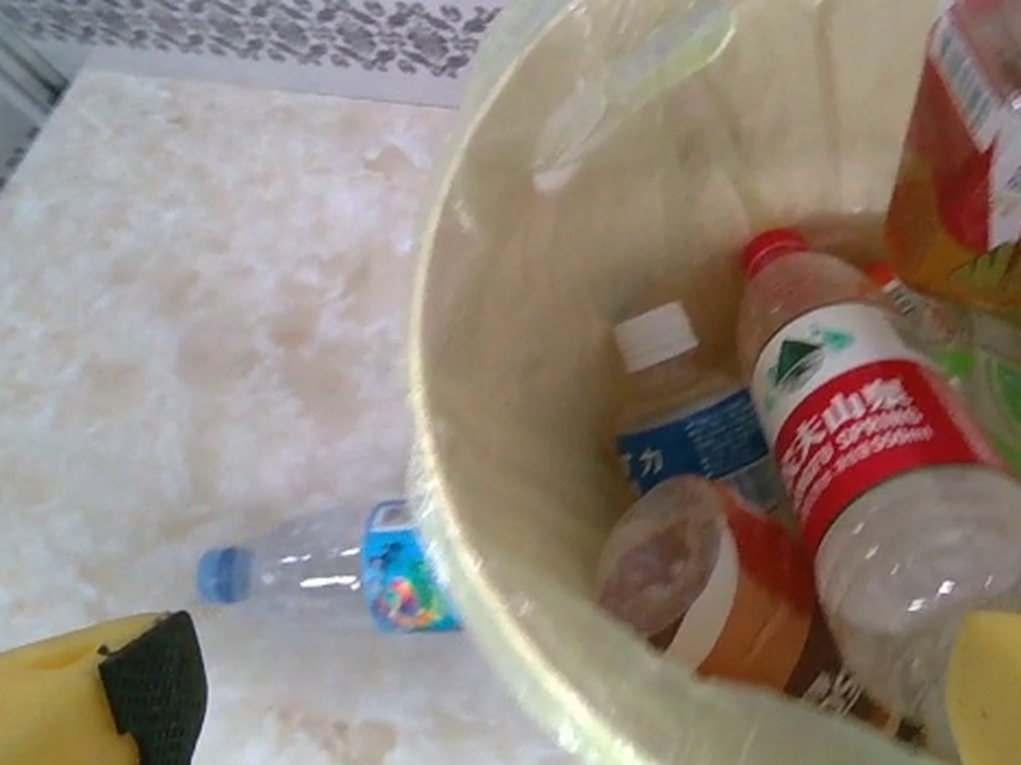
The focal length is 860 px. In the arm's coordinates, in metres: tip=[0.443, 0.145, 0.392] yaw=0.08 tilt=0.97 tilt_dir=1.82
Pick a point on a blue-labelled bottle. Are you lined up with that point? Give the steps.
Blue-labelled bottle: pixel (320, 568)
Where the gripper would land if lowered straight down: (676, 715)
Offset right in the image ≈ -0.235 m
Offset up in the image ≈ 0.103 m
Image right, in the arm's axes = (cos(yaw), sin(yaw)) = (cos(0.08), sin(0.08)) = (0.997, 0.080)
Image up, in the arm's axes = (-sin(yaw), cos(yaw)) = (-0.080, 0.997)
Move = offset right × image right + offset up × image up = -0.235 × (0.997, 0.080) + 0.103 × (-0.080, 0.997) = (-0.243, 0.084) m
Goal = tip + move = (0.443, 0.145) + (-0.243, 0.084) = (0.200, 0.229) m
Length of the move = √((-0.243)² + 0.084²) = 0.257 m
Lined up (within 0.02 m)? 0.257 ≥ 0.02, so no
